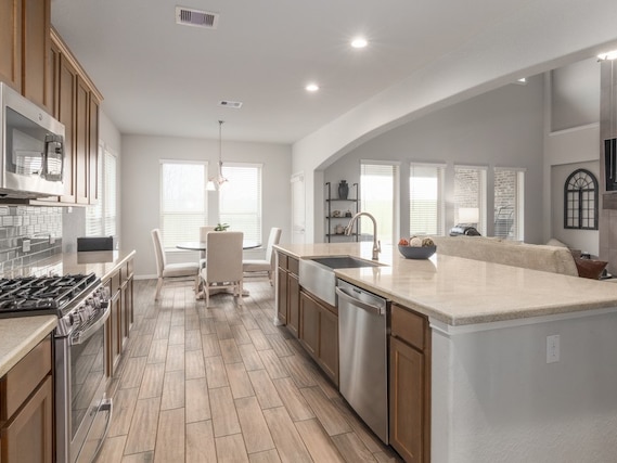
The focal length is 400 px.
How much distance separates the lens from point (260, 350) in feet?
11.8

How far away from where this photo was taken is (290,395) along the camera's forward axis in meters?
2.73

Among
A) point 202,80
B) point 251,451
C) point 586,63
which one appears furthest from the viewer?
point 586,63

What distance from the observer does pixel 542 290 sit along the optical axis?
188cm

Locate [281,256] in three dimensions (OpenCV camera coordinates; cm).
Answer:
(-28, 26, 416)

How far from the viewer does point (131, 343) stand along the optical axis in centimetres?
383

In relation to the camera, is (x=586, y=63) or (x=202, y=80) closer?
(x=202, y=80)

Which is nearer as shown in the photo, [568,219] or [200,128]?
[200,128]

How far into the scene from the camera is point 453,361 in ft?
4.93

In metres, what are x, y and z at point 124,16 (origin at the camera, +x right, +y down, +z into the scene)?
(-1.33, -1.55, 2.91)

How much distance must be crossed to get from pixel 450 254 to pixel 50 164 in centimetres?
392

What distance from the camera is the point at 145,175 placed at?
7.29 metres

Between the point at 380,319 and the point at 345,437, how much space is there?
73 cm

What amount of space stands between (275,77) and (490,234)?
6.11 metres

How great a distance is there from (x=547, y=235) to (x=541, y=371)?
8.15 metres

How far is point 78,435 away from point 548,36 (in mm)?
3494

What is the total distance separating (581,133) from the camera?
25.5 ft

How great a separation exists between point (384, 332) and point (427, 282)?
38 centimetres

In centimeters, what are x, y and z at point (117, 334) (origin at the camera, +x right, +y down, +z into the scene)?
(-147, 79, 311)

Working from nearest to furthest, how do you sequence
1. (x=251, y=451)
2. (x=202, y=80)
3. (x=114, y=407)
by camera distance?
(x=251, y=451), (x=114, y=407), (x=202, y=80)

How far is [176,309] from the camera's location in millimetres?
5107

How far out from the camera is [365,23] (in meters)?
2.96
